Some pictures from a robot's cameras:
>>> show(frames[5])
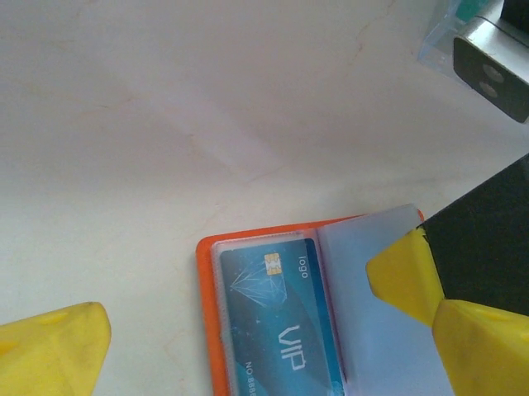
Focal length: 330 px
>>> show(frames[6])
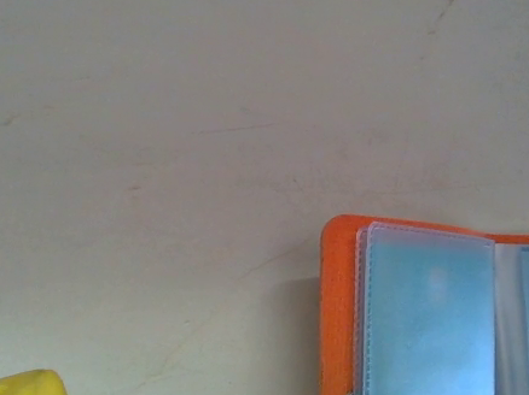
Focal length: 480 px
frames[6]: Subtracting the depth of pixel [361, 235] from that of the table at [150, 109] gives 0.033 metres.
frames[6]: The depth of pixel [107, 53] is 0.159 metres.
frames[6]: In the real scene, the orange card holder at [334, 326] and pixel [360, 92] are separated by 0.089 metres, point to point.
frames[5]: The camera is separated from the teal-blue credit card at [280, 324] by 0.170 metres.
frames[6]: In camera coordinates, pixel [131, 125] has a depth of 0.156 metres.
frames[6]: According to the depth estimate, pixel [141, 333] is 0.144 metres from the camera.
